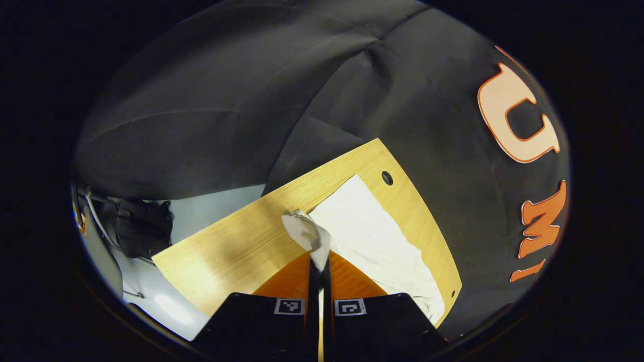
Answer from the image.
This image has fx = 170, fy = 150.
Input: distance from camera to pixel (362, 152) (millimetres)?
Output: 583 mm.
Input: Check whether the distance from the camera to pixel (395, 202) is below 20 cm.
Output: No.
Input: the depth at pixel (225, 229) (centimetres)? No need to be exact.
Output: 25 cm.
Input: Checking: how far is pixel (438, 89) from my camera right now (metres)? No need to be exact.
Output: 0.37 m.
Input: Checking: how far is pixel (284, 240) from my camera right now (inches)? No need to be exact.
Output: 12 in.
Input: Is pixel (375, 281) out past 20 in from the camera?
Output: No.
